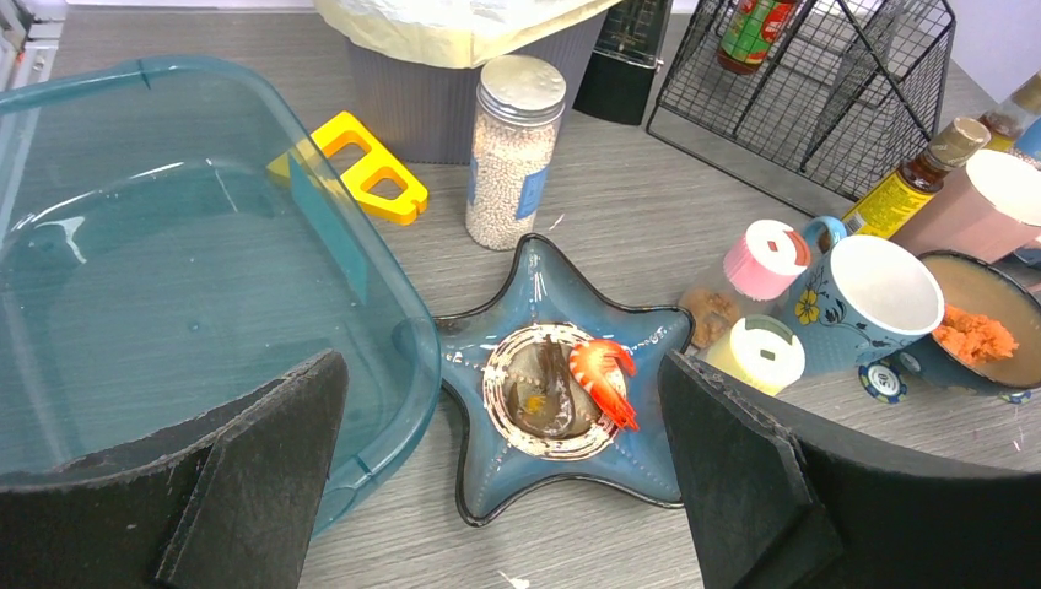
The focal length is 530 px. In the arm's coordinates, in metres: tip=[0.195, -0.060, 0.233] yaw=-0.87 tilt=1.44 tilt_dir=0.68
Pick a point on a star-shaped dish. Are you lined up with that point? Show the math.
Star-shaped dish: pixel (548, 303)
Where the gripper would land if lowered vertically: (466, 501)
Offset right in the picture ~ 0.056 m
Offset up in the picture ~ 0.152 m
Picture right, in the arm's axes = (cos(yaw), sin(yaw)) = (cos(-0.87), sin(-0.87)) = (0.645, -0.764)
Picture up, in the arm's axes = (-sin(yaw), cos(yaw)) = (0.764, 0.645)
Move = offset right * picture right + offset up * picture up = 0.056 * (0.645, -0.764) + 0.152 * (0.764, 0.645) = (0.152, 0.055) m
New position = tip + move = (0.195, -0.060) + (0.152, 0.055) = (0.347, -0.005) m
Distance to move = sqrt(0.152**2 + 0.055**2) = 0.162 m
Lined up (within 0.02 m)? 0.162 >= 0.02, so no
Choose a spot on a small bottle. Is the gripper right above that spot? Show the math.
Small bottle: pixel (912, 183)
Where the gripper would land if lowered vertically: (466, 501)
Offset right in the picture ~ 0.344 m
Offset up in the picture ~ 0.241 m
Picture right, in the arm's axes = (cos(yaw), sin(yaw)) = (cos(-0.87), sin(-0.87)) = (0.645, -0.764)
Picture up, in the arm's axes = (-sin(yaw), cos(yaw)) = (0.764, 0.645)
Move = offset right * picture right + offset up * picture up = 0.344 * (0.645, -0.764) + 0.241 * (0.764, 0.645) = (0.406, -0.107) m
New position = tip + move = (0.195, -0.060) + (0.406, -0.107) = (0.601, -0.167) m
Distance to move = sqrt(0.406**2 + (-0.107)**2) = 0.420 m
Lined up (within 0.02 m)? 0.420 >= 0.02, so no
